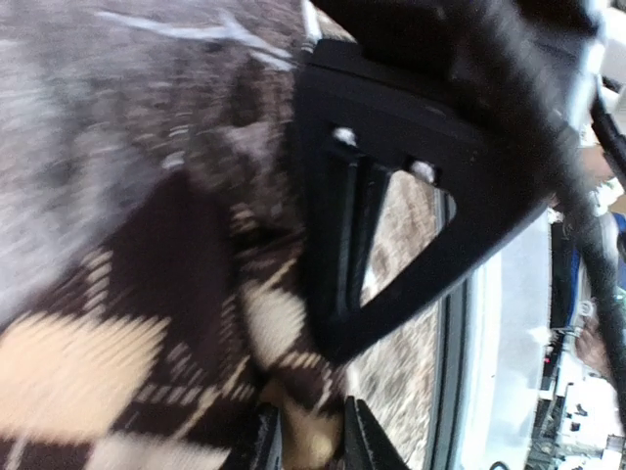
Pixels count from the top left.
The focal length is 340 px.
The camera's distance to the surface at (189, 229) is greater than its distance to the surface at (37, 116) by 1.1 inches.
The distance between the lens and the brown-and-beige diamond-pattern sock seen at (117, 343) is 2.8 inches.
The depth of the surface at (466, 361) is 8.3 inches.
